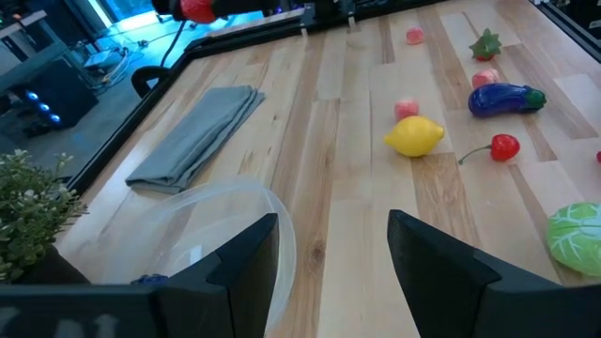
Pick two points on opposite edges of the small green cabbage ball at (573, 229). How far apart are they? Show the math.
Real size ≈ 4.6 cm
Edges: (573, 204), (573, 268)
Apparent size = 268 − 204 = 64 px
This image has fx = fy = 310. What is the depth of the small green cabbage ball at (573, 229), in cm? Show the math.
Depth = focal length × real size / apparent size = 310 × 4.6 / 64 = 22.3 cm
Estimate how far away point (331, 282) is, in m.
0.269
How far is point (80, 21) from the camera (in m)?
3.463
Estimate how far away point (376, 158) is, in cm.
36.1
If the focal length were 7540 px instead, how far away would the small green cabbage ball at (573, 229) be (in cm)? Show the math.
Depth = focal length × real size / apparent size = 7540 × 4.6 / 64 = 541.9 cm
